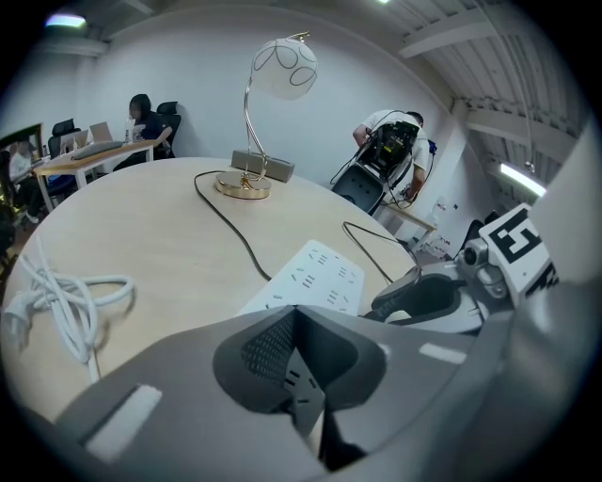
Tell me the distance between the camera and the spot at [263, 185]. Answer in cm. Answer in a sentence. -> Its depth is about 33.4 centimetres.
Tell me the distance between the camera and the spot at [175, 217]. Answer in cm. Answer in a sentence. -> Its depth is about 17.7 centimetres.
Tell me the distance between the camera and the spot at [245, 176]. Answer in cm. Answer in a sentence. -> Its depth is about 33.0 centimetres.
Tell me the distance between the camera and the spot at [261, 228]. Answer in cm. Answer in a sentence. -> Its depth is about 22.7 centimetres.
Tell me the distance between the camera and the spot at [203, 140]. Answer in cm. Answer in a sentence. -> Its depth is about 125.3 centimetres.
Tell me the distance between the camera and the spot at [263, 315]. Answer in cm. Answer in a sentence. -> Its depth is about 8.7 centimetres.
